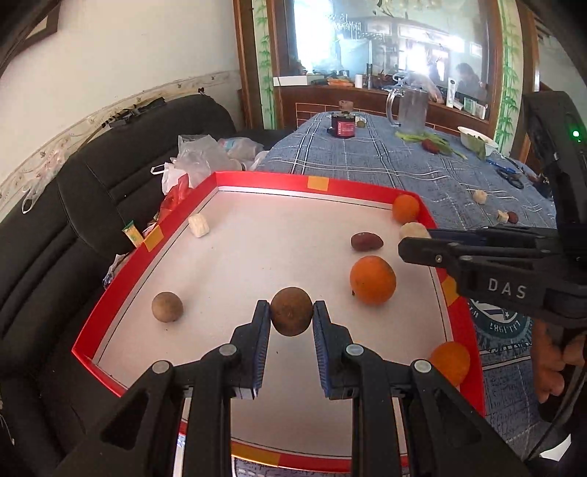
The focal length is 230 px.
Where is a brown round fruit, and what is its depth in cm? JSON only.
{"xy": [292, 308], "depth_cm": 11.1}
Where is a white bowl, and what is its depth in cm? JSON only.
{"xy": [467, 134], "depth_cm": 44.3}
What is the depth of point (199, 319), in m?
0.144
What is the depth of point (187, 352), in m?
0.126
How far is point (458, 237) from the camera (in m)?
0.136
